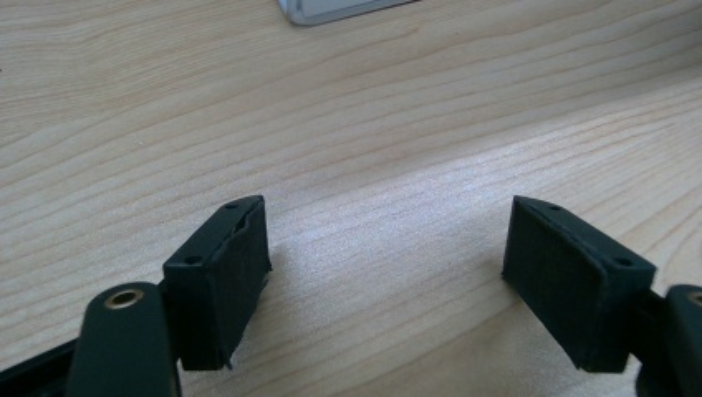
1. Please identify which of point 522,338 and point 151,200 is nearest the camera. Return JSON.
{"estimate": "point 522,338"}
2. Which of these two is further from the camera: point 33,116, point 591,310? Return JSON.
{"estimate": "point 33,116"}
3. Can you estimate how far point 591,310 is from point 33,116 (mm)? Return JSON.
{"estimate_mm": 186}
